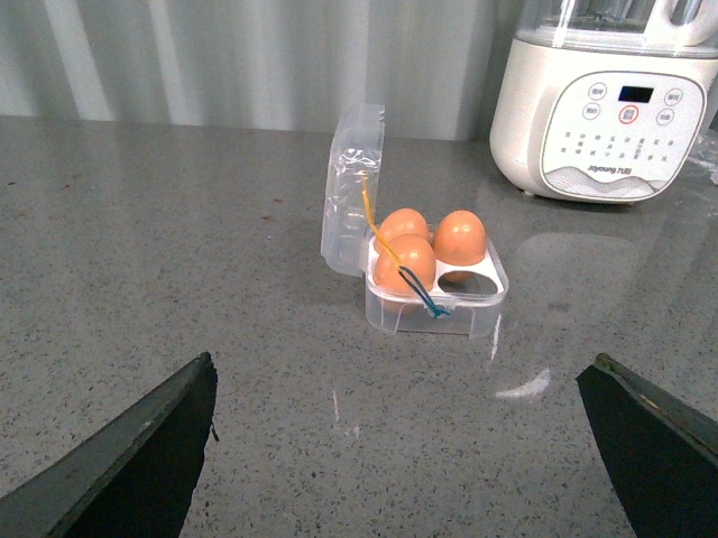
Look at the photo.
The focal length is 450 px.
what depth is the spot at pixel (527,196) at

It's about 55.2cm away.

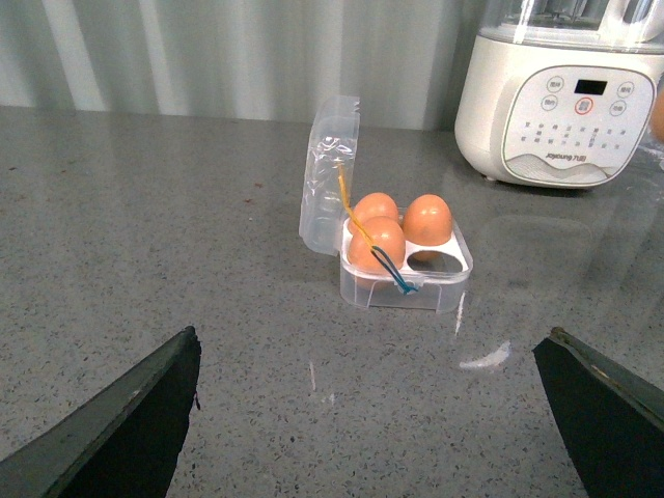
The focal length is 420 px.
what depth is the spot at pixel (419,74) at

It's about 70.7cm away.

